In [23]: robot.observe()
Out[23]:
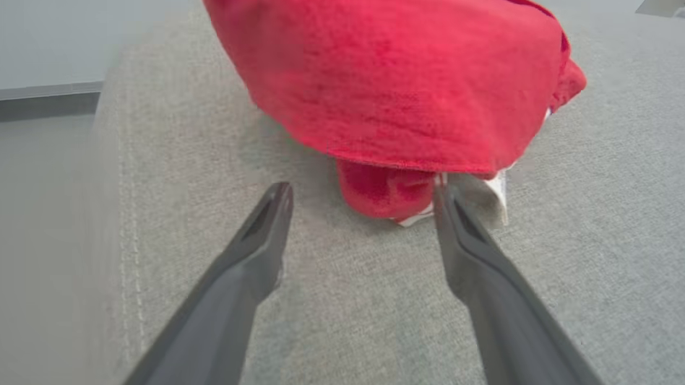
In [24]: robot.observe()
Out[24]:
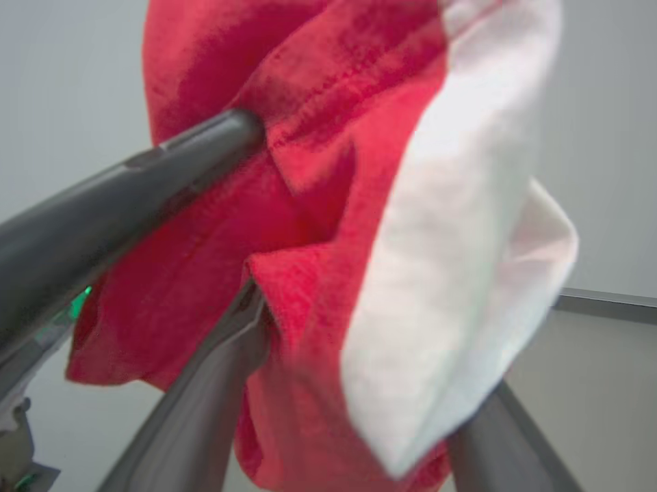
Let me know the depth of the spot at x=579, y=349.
0.583 m.
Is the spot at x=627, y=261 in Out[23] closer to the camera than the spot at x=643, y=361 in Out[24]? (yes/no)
Yes.
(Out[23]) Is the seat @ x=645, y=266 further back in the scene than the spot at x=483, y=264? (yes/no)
Yes.
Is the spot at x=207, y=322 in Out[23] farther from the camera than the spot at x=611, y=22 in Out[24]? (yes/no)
No.
